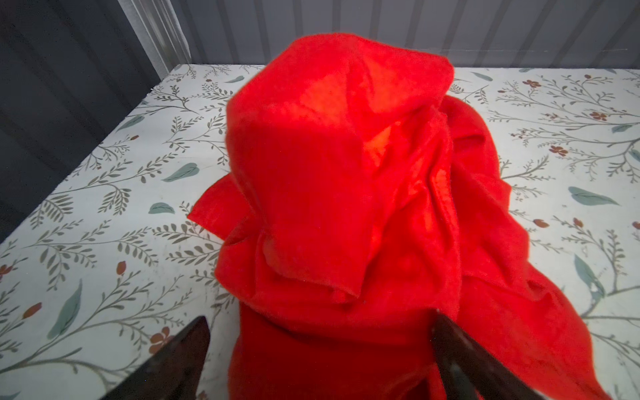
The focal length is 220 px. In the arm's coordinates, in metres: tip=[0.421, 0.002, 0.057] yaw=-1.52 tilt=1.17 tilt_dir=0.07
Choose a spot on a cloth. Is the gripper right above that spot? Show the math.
Cloth: pixel (367, 228)
Spot straight below the gripper: (318, 329)
Error right in the picture ≈ 0.021 m
Error up in the picture ≈ 0.029 m
Picture right, in the arm's axes = (cos(yaw), sin(yaw)) = (cos(-1.52), sin(-1.52)) = (0.051, -0.999)
Picture up, in the arm's axes = (-sin(yaw), cos(yaw)) = (0.999, 0.051)
Move = error right · picture right + error up · picture up = 0.021 · (0.051, -0.999) + 0.029 · (0.999, 0.051) = (0.030, -0.019) m
Target = tip + move = (0.421, 0.002) + (0.030, -0.019) = (0.451, -0.017) m
Distance to move = √(0.030² + (-0.019)²) = 0.036 m
Lined up (within 0.02 m)? 0.036 ≥ 0.02, so no
